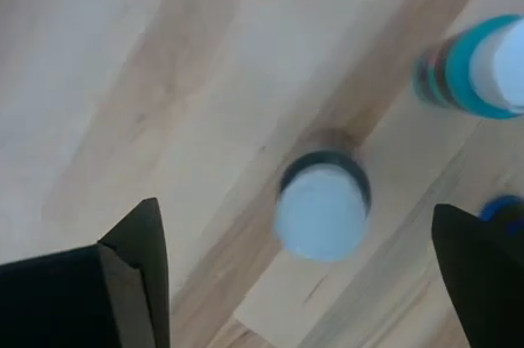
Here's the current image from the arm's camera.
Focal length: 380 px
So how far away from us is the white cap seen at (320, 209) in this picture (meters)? Estimated at 0.111 m.
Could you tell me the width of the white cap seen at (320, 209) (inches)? My estimate is 1.0 in.
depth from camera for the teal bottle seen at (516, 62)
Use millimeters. Around 101 mm.
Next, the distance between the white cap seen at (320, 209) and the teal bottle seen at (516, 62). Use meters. I'd say 0.066 m.
